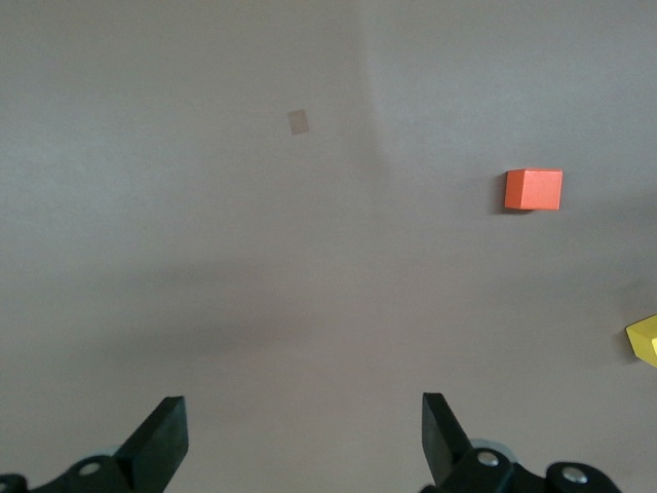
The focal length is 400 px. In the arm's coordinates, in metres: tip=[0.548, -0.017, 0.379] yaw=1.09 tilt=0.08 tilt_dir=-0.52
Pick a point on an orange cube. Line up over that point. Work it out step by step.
Orange cube: at (532, 187)
Going straight down, the gripper lands at: (325, 248)
Error right in the picture ≈ 0.260 m
Error up in the picture ≈ 0.079 m
Picture right, in the arm's axes = (cos(yaw), sin(yaw)) = (cos(1.09), sin(1.09)) = (0.462, 0.887)
Picture up, in the arm's axes = (-sin(yaw), cos(yaw)) = (-0.887, 0.462)
Move = error right * picture right + error up * picture up = 0.260 * (0.462, 0.887) + 0.079 * (-0.887, 0.462) = (0.050, 0.267) m
Target = tip + move = (0.548, -0.017) + (0.050, 0.267) = (0.598, 0.250) m
Distance to move = sqrt(0.050^2 + 0.267^2) = 0.272 m
Lined up to begin with (within 0.02 m)? 0.272 >= 0.02, so no
